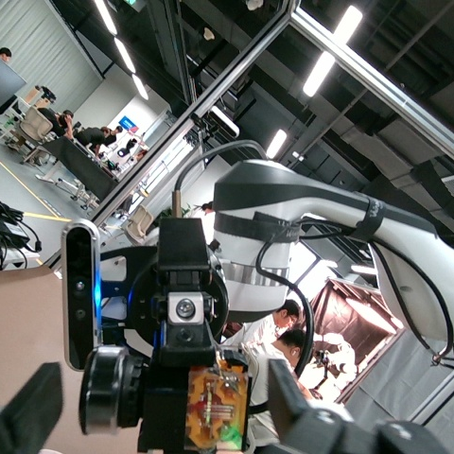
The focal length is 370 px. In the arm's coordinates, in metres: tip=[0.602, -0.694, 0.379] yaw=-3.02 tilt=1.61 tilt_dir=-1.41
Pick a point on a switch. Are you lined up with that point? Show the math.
Switch: at (216, 412)
Spot straight below the gripper: (167, 369)
Offset right in the picture ≈ 0.029 m
Offset up in the picture ≈ -0.002 m
Picture right, in the arm's axes = (cos(yaw), sin(yaw)) = (cos(-3.02), sin(-3.02)) = (-0.993, -0.121)
Picture up, in the arm's axes = (-sin(yaw), cos(yaw)) = (0.121, -0.993)
Move = offset right × picture right + offset up × picture up = 0.029 × (-0.993, -0.121) + (-0.002) × (0.121, -0.993) = (-0.029, -0.002) m
Target = tip + move = (0.602, -0.694) + (-0.029, -0.002) = (0.573, -0.696) m
Length of the move = √((-0.029)² + (-0.002)²) = 0.029 m
Lined up (within 0.02 m)? 0.029 ≥ 0.02, so no
